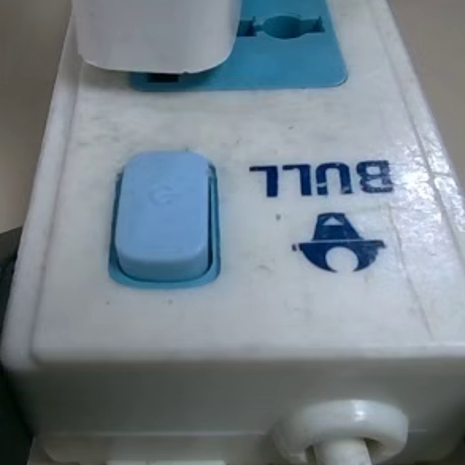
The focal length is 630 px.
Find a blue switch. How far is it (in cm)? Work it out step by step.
Pixel: (164, 194)
Edge pixels: (116, 218), (213, 218)
Apparent span = 213 − 116 = 97 px
Actual span ≈ 1.1 cm
Distance from the camera = focal length × actual span / apparent span = 630 × 1.1 / 97 = 7.1 cm
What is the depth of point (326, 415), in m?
0.071
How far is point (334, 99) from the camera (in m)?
0.091
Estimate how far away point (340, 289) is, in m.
0.070
